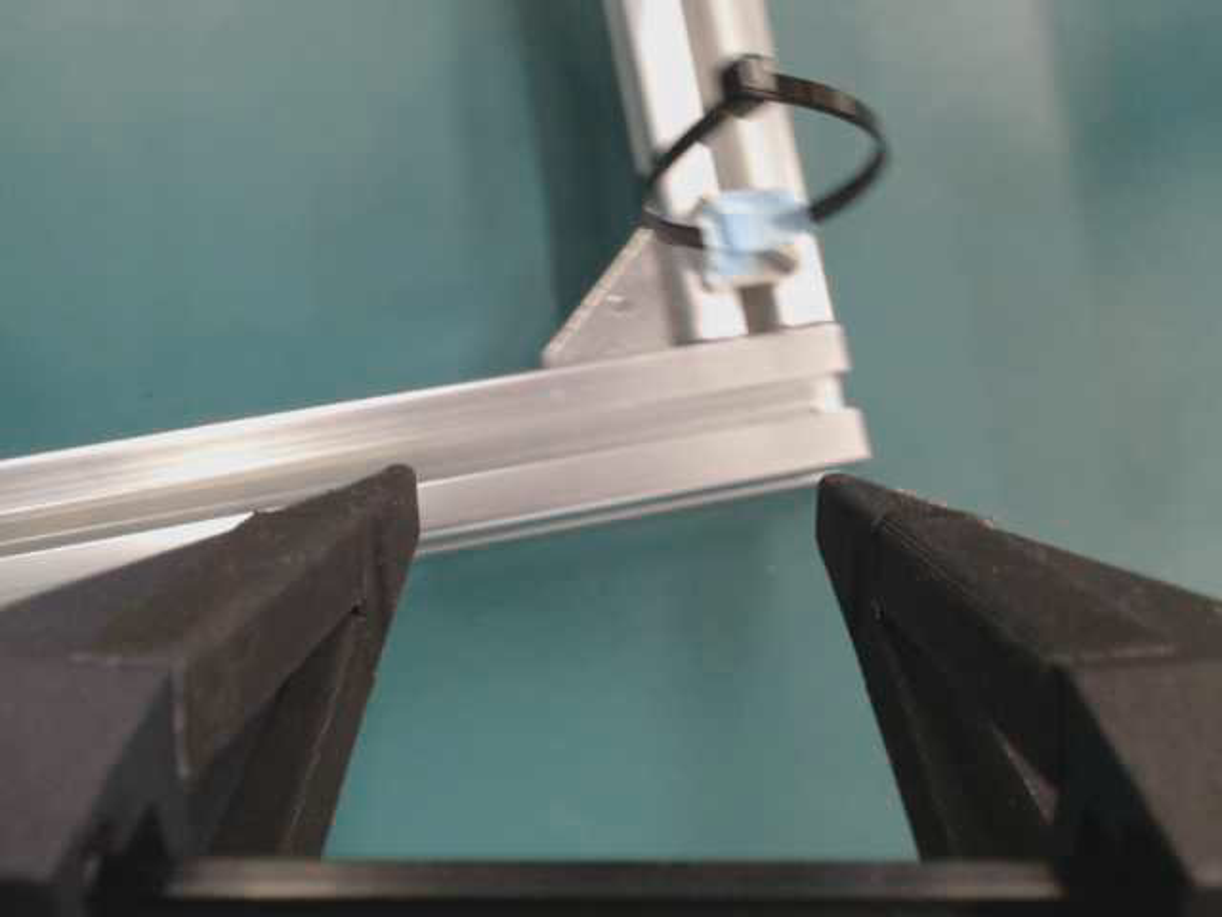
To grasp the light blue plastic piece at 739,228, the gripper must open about 22 mm.
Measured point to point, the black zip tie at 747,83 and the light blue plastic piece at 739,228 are 71 mm apart.
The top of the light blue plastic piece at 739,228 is 36 mm above the floor.
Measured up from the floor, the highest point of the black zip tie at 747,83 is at 104 mm.
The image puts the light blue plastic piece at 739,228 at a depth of 247 mm.
